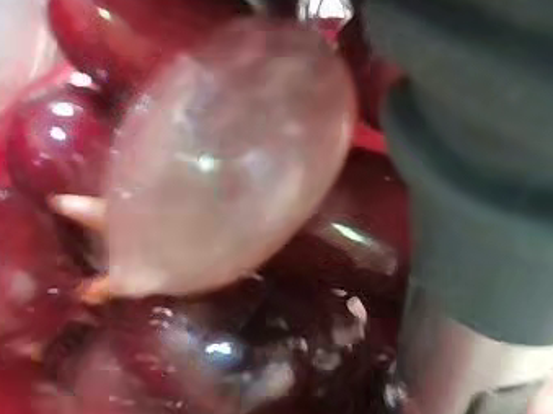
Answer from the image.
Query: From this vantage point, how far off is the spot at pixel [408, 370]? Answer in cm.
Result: about 7.8 centimetres
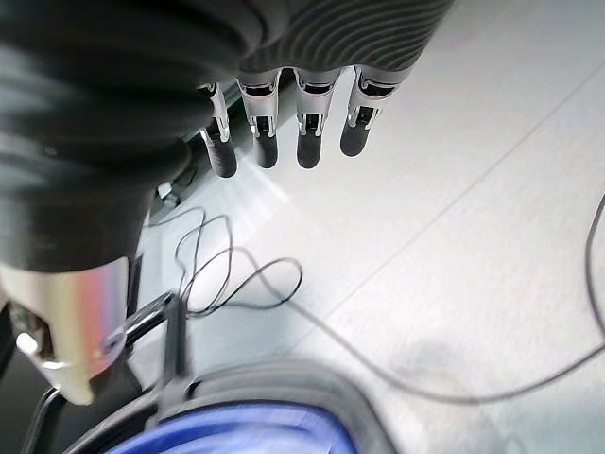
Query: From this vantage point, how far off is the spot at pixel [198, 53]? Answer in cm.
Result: about 5.1 centimetres
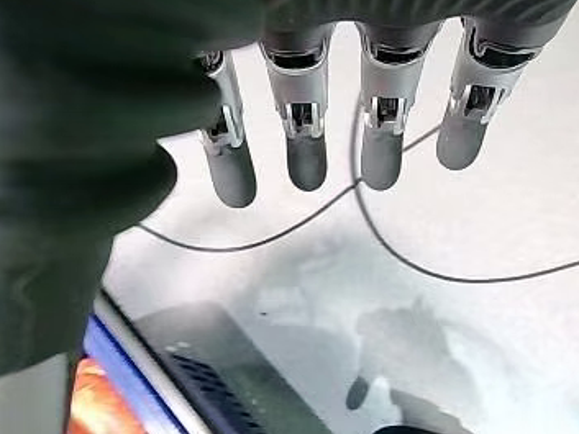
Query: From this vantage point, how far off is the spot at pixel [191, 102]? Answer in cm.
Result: about 6.5 centimetres
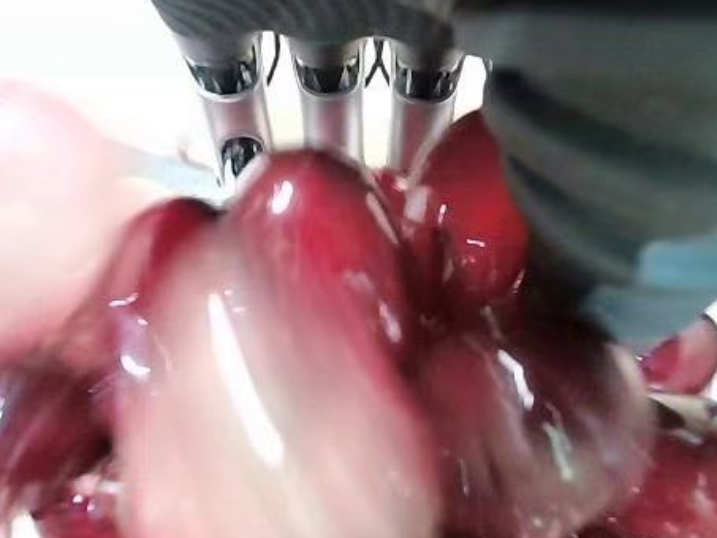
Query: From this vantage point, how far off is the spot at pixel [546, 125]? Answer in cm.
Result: about 6.0 centimetres
